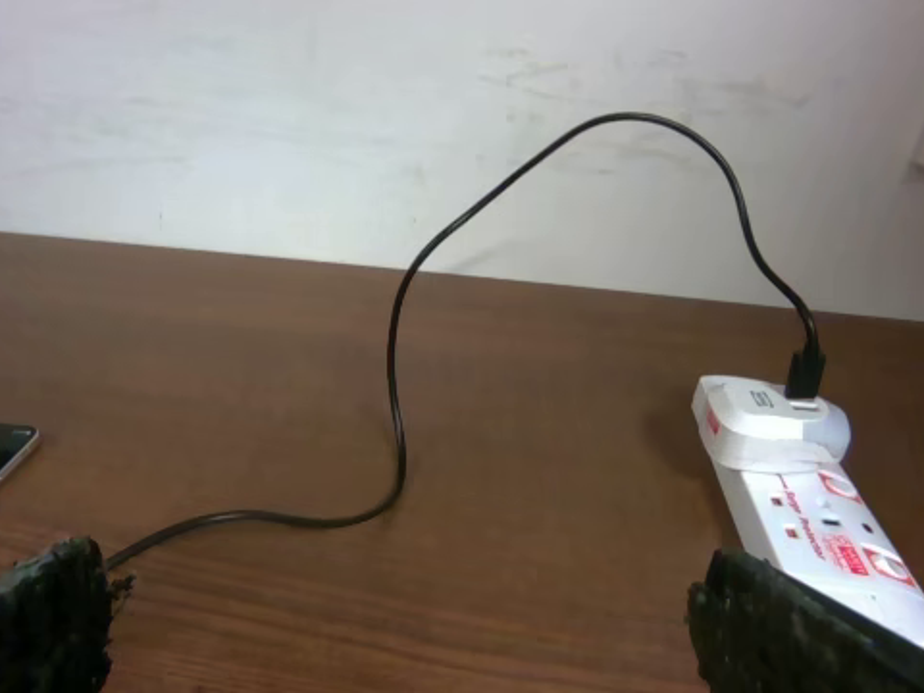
Input: Please report the distance between the fingertips and the white adapter seen at x=774, y=439. Measure in m. Reply in plain English.
Output: The white adapter seen at x=774, y=439 is located 0.306 m from the end effector's fingertips.
